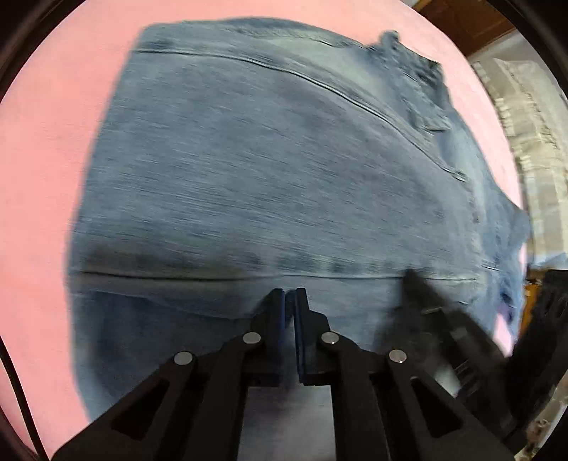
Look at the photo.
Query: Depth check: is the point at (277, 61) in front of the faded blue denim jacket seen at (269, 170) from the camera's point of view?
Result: nope
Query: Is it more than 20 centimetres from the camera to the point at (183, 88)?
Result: nope
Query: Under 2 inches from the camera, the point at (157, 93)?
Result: nope
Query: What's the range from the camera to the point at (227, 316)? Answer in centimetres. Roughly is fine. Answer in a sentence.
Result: In camera coordinates, the point at (227, 316) has a depth of 10 centimetres.
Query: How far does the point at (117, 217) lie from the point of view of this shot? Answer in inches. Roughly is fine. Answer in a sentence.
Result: The z-distance from the camera to the point at (117, 217) is 4 inches.
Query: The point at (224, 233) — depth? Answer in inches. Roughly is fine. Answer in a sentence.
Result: The estimated depth of the point at (224, 233) from the camera is 4 inches.
